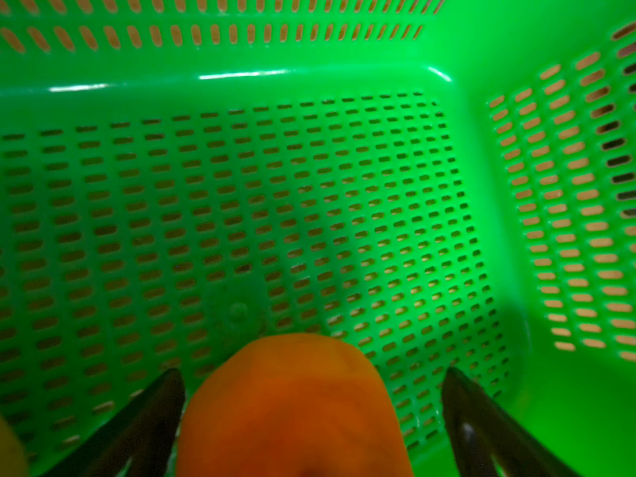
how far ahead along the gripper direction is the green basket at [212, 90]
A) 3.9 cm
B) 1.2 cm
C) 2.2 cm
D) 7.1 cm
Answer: D
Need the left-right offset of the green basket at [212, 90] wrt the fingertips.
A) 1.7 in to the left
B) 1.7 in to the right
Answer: A
